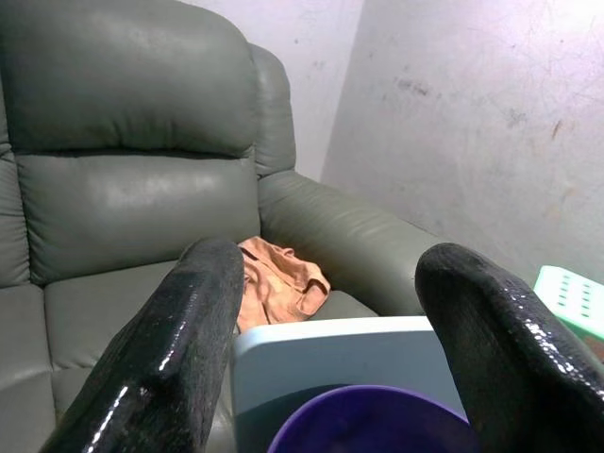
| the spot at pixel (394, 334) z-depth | 0.440 m. |
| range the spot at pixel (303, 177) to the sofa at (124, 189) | 0.472 m. |
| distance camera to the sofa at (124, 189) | 0.829 m. |
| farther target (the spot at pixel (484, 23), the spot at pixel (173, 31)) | The spot at pixel (484, 23). |
